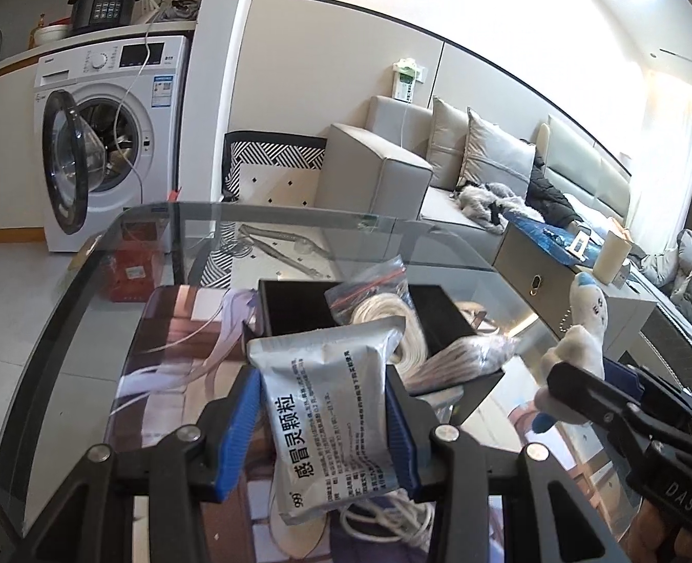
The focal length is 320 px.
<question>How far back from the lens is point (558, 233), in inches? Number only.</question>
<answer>33.4</answer>
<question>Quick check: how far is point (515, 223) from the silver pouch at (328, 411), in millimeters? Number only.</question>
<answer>940</answer>
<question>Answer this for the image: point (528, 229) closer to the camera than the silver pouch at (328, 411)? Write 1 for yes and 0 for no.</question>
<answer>0</answer>
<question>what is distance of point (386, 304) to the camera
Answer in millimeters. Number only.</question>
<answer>274</answer>
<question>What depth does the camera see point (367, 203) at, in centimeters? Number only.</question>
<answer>102.0</answer>
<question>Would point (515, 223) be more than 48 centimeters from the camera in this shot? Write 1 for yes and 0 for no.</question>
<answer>1</answer>
